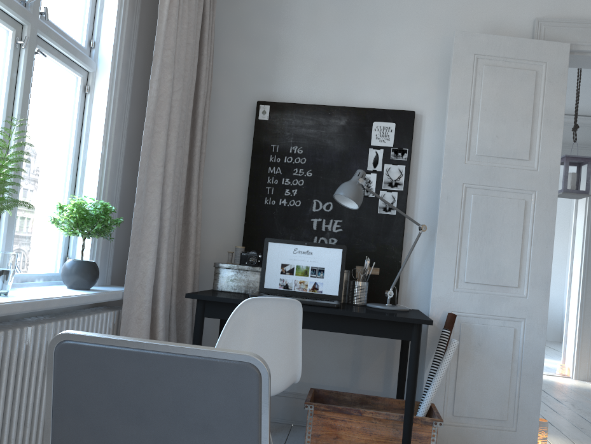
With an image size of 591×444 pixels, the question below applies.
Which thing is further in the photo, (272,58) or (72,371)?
(272,58)

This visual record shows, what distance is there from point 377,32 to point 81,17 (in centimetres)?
172

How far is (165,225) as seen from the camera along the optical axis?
9.10ft

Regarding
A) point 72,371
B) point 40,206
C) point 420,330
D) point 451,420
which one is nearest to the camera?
point 72,371

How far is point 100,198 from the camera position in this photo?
8.74 feet

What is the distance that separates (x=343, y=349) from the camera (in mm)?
3335

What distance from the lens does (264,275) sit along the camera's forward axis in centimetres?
303

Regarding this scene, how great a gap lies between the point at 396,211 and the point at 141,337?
1.59 m

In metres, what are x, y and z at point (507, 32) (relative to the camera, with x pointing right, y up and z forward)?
(1.25, 1.11, 3.37)

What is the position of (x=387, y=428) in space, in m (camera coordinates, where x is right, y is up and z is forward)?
(0.44, -0.99, 2.69)

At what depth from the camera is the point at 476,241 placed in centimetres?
316

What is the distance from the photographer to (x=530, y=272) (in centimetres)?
316

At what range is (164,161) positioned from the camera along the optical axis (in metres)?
2.75

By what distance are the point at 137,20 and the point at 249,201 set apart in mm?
1168

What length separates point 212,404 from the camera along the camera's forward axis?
1.01 m

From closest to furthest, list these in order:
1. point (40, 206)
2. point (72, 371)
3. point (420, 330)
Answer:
point (72, 371), point (40, 206), point (420, 330)

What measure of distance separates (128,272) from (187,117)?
1.00 m

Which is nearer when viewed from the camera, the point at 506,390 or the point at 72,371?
the point at 72,371

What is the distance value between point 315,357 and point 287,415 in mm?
381

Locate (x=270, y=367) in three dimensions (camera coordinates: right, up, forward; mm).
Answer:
(-95, -558, 2152)

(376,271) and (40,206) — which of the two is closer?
(40,206)

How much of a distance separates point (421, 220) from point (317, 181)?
2.15 ft

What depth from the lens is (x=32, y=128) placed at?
7.58ft
